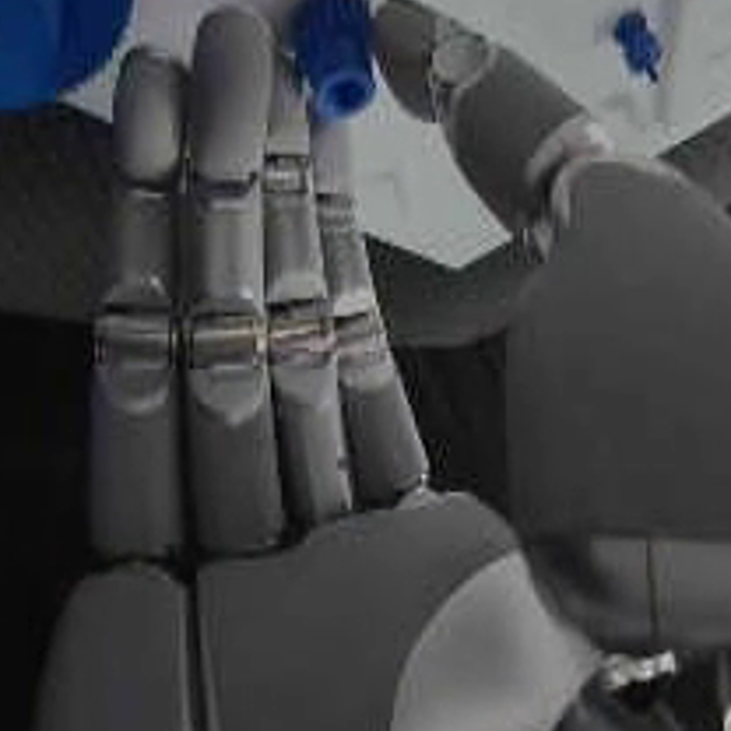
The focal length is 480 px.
Q: Measure the straight-line distance from the point at (500,265) to the point at (518,8). (Unit: inches)
A: 10.7
Q: Is the point at (687,145) or is the point at (107,89) the farther one from the camera?
A: point at (687,145)
Q: Which would the camera see as farther away: the point at (701,170) or the point at (96,121)?
A: point at (701,170)
Q: From the camera's point of view, is the point at (518,8) more than 7.9 in away? Answer yes or no.
A: no
Q: Figure out whether the point at (500,265) or the point at (427,318) is nearer the camera.
A: point at (500,265)
Q: How far apart are the point at (96,121) and the point at (107,89) in real space, point to point, in inches?
A: 0.7
